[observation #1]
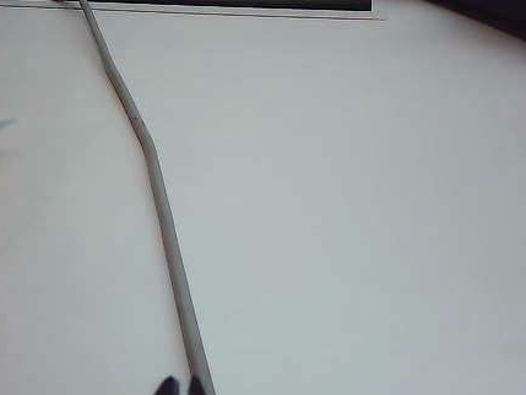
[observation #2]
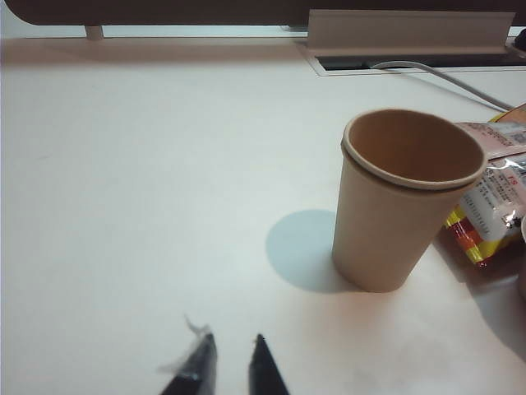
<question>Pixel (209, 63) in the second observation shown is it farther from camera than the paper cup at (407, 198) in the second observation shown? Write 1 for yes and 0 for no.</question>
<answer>1</answer>
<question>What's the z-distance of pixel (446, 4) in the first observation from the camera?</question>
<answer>49 centimeters</answer>
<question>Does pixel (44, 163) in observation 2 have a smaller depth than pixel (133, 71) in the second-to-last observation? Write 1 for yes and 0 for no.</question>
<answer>1</answer>
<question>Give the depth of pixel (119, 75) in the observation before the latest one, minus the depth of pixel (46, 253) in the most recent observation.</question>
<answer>15 centimeters</answer>
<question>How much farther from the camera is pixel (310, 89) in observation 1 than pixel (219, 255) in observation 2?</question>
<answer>13 centimeters</answer>
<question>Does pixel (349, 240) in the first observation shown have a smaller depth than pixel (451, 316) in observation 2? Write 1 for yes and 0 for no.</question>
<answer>0</answer>
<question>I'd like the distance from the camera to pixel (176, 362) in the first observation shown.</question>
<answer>23 centimeters</answer>
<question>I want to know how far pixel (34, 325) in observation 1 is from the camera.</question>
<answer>24 centimeters</answer>
